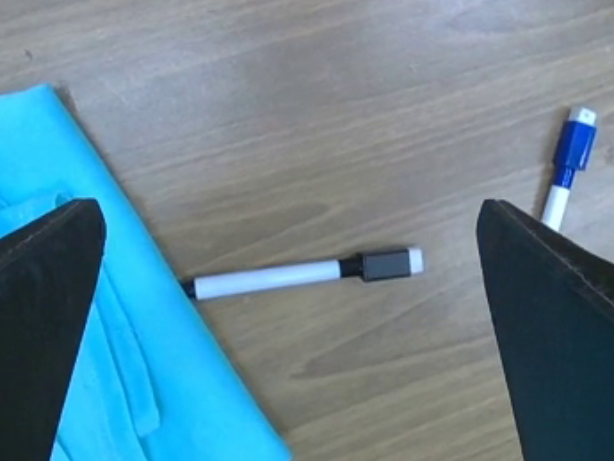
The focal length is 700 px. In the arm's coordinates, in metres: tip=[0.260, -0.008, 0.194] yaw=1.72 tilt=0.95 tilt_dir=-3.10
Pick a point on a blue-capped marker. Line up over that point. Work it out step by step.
Blue-capped marker: at (581, 129)
Where the gripper would land: (245, 194)
Gap right in the image: about 0.162 m
Gap up in the image: about 0.030 m
Image right, in the arm's axes = (cos(yaw), sin(yaw)) = (cos(1.72), sin(1.72)) = (-0.149, 0.989)
Image up, in the arm's axes = (-sin(yaw), cos(yaw)) = (-0.989, -0.149)
Move = gap right * image right + gap up * image up = 0.162 * (-0.149, 0.989) + 0.030 * (-0.989, -0.149) = (-0.054, 0.156) m
Goal = tip + move = (0.260, -0.008) + (-0.054, 0.156) = (0.206, 0.148) m
Distance to move = sqrt((-0.054)^2 + 0.156^2) = 0.165 m
Lined up already (within 0.02 m)? 0.165 >= 0.02, so no
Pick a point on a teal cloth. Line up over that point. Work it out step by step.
Teal cloth: at (164, 440)
Where the gripper would land: (245, 194)
Gap right in the image: about -0.035 m
Gap up in the image: about -0.105 m
Image right, in the arm's axes = (cos(yaw), sin(yaw)) = (cos(1.72), sin(1.72)) = (-0.149, 0.989)
Image up, in the arm's axes = (-sin(yaw), cos(yaw)) = (-0.989, -0.149)
Move = gap right * image right + gap up * image up = -0.035 * (-0.149, 0.989) + (-0.105) * (-0.989, -0.149) = (0.109, -0.019) m
Goal = tip + move = (0.260, -0.008) + (0.109, -0.019) = (0.369, -0.027) m
Distance to move = sqrt(0.109^2 + (-0.019)^2) = 0.111 m
Lined up already (within 0.02 m)? 0.111 >= 0.02, so no
